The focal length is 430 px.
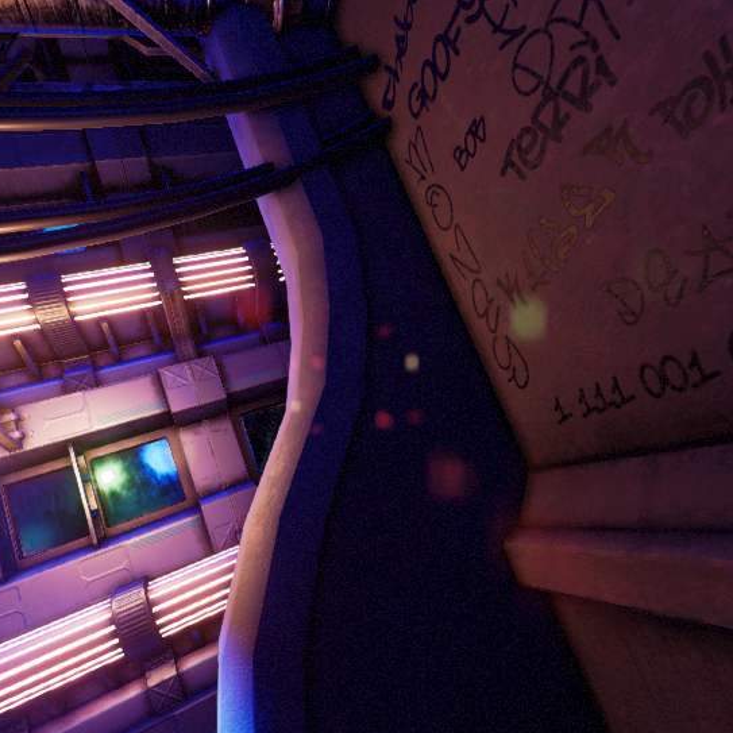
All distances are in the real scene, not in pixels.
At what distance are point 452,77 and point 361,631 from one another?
5.37 m

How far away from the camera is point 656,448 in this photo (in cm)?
361

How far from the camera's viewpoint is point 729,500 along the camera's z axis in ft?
9.58

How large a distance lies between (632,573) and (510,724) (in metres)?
2.05

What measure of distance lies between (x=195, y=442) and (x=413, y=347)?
4287mm

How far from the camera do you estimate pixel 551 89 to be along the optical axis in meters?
3.65

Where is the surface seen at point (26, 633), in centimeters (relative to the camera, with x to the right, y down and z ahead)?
(-421, 331, 497)

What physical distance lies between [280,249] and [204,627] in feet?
18.6

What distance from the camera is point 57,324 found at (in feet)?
20.3

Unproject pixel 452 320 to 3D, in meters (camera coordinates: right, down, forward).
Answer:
(1.01, -0.53, 5.22)

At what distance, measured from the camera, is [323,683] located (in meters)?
3.52

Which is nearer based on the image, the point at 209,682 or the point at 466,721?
the point at 466,721

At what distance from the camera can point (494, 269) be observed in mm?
4641

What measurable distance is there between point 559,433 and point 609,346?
1095 mm

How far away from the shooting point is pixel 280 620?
335cm

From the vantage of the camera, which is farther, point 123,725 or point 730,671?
point 123,725

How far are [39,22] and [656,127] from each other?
6182mm

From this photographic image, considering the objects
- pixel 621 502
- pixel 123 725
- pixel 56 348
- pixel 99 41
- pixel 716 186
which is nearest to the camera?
pixel 716 186

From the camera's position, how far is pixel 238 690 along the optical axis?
319 cm

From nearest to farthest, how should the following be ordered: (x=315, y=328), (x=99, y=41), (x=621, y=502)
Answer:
(x=621, y=502), (x=315, y=328), (x=99, y=41)

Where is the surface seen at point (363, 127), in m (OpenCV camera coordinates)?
(-0.05, -3.03, 5.67)

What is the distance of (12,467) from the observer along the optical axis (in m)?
6.04
